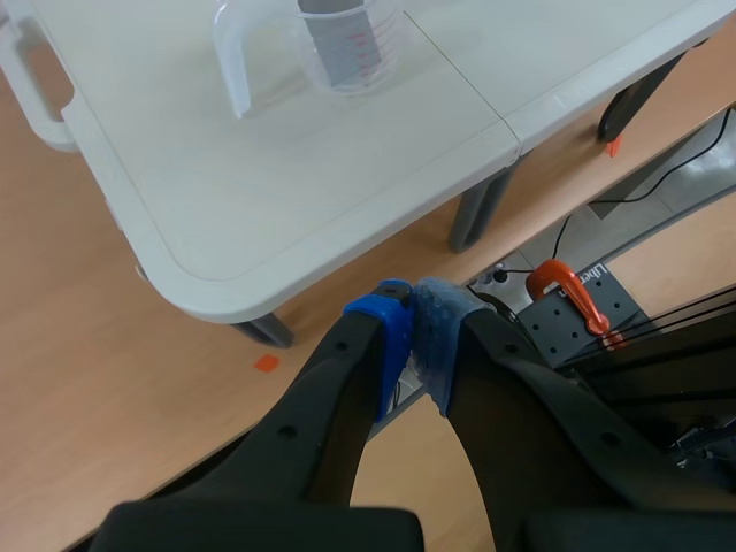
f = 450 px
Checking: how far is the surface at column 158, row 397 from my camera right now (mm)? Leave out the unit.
502

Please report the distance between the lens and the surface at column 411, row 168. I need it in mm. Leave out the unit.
324

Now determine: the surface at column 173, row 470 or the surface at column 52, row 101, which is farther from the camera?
surface at column 173, row 470

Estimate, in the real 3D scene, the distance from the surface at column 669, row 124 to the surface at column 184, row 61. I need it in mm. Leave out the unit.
599

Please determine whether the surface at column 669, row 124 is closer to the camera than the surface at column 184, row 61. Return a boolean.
False

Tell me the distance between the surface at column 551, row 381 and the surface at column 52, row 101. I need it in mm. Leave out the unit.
420

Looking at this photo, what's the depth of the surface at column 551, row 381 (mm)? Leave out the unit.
80

